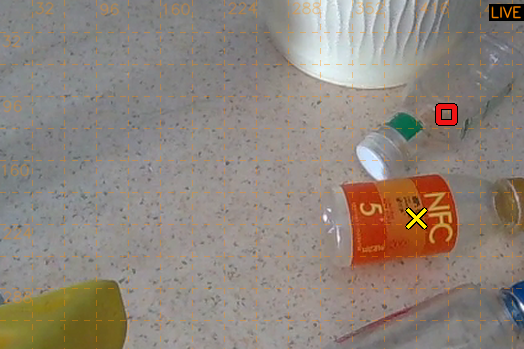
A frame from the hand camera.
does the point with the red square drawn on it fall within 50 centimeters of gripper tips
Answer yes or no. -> yes
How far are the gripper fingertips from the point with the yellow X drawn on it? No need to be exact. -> Estimated at 24 centimeters.
